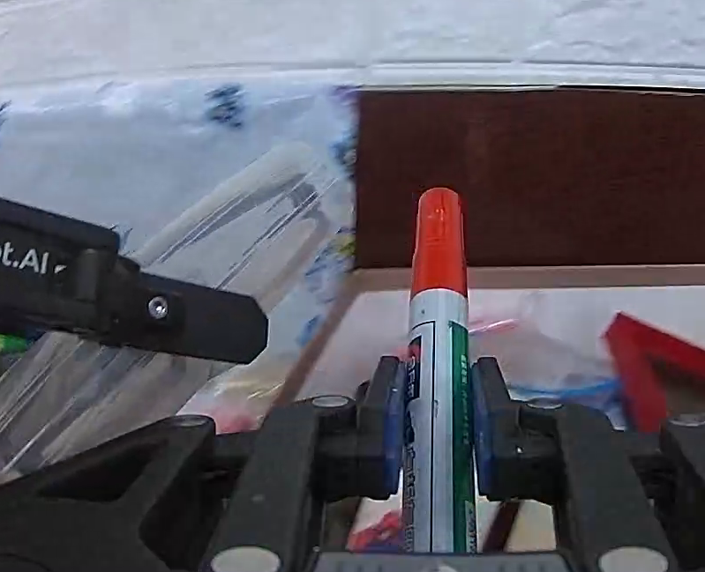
Question: Using depth, how far is point (631, 15) from the red cap near (439, 245)? A rough figure will do. Reply in plain English.
Answer: I get 31 centimeters.

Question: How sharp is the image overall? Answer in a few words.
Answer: Somewhat soft and grainy

Question: From this vantage point, how far off is point (311, 279)? A rough figure will do. Reply in plain English.
Answer: The camera is 46 centimeters from point (311, 279).

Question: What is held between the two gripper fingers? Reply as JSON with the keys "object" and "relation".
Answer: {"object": "marker pen", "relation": "between the two gripper fingers"}

Question: Which is the more faraway one, point (601, 49) or point (151, 541)? Reply in plain English.
Answer: Point (601, 49), by depth.

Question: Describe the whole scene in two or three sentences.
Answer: A black gripper holds an upright marker with a red-orange cap and a white and green body. Behind it are a dark brown panel and a light area with plastic bags and a red object. On the left, a black arm-like part with white lettering reaches in over a clear plastic item on a white cloth with a blue pattern.

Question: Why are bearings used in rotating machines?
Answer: They support moving parts and reduce friction so that the parts turn smoothly.

Question: Compare the depth of the red cap near (439, 245) and point (397, 6); which is closer to the camera? Reply in plain English.
Answer: The red cap near (439, 245) is the nearer one.

